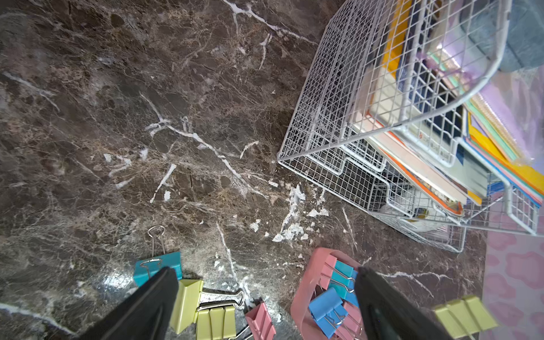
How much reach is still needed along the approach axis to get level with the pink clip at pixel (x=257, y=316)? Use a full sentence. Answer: The forward offset of the pink clip at pixel (x=257, y=316) from the gripper's fingertips along the tool axis is 0.092m.
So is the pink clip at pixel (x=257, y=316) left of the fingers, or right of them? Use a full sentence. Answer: Relative to my fingers, the pink clip at pixel (x=257, y=316) is on my left.
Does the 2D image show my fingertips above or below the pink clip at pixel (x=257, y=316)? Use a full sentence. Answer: The fingertips appear above the pink clip at pixel (x=257, y=316) in the 2D image.
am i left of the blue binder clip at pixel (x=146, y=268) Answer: No
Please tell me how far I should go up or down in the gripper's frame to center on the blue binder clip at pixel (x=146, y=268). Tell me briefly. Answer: Go 0.107m down.
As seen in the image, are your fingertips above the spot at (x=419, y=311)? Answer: Yes.
